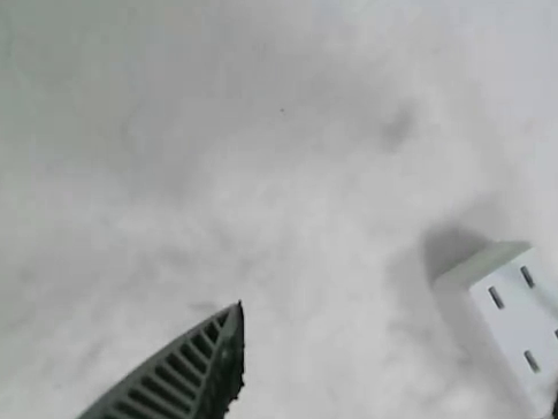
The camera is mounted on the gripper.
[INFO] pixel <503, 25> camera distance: 6.6 in
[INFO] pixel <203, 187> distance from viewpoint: 6.1 in
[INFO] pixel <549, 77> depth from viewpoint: 6.8 in
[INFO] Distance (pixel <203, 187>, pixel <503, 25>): 4.2 in
